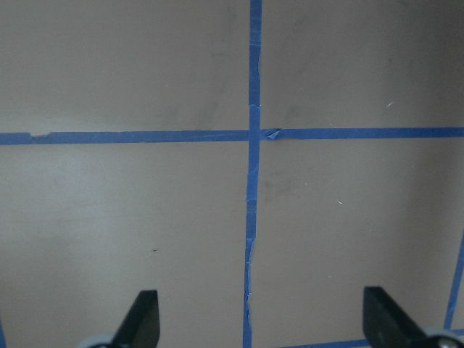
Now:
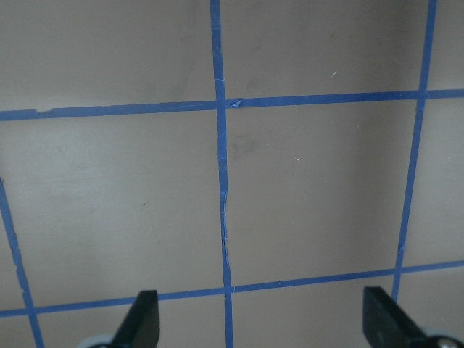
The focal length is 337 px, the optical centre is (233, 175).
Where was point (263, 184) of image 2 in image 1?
[298, 231]
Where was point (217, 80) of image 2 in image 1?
[252, 106]
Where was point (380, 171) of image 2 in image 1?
[434, 219]
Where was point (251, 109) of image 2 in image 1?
[290, 142]
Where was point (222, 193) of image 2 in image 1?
[248, 240]
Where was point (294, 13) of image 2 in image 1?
[348, 31]
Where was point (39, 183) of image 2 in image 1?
[27, 222]
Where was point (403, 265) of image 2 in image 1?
[452, 327]
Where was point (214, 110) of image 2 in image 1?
[246, 141]
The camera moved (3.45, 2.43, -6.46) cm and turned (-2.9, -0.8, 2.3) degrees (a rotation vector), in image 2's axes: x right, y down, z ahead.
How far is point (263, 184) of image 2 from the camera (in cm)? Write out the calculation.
Match in image 1: (298, 231)
Lens distortion: small
Without the rotation = (298, 231) rotated by (2.9, 0.8, -2.3) degrees = (304, 211)
Shift in x = 304 - 263 = 41 px
Pixels from centre = 304 - 233 = 71 px
Depth = (focal length * move right - pixels from centre * move ahead) / shift = (337 * 3.45 - 71 * (-6.46)) / 41 = (1162.65 - (-458.66)) / 41 = 1621.31 / 41 = 39.5 cm
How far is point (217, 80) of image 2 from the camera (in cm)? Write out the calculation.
Match in image 1: (252, 106)
Lens distortion: small
Without the rotation = (252, 106) rotated by (2.9, 0.8, -2.3) degrees = (254, 87)
Shift in x = 254 - 217 = 37 px
Pixels from centre = 254 - 233 = 21 px
Depth = (focal length * move right - pixels from centre * move ahead) / shift = (337 * 3.45 - 21 * (-6.46)) / 37 = (1162.65 - (-135.66)) / 37 = 1298.31 / 37 = 35.1 cm
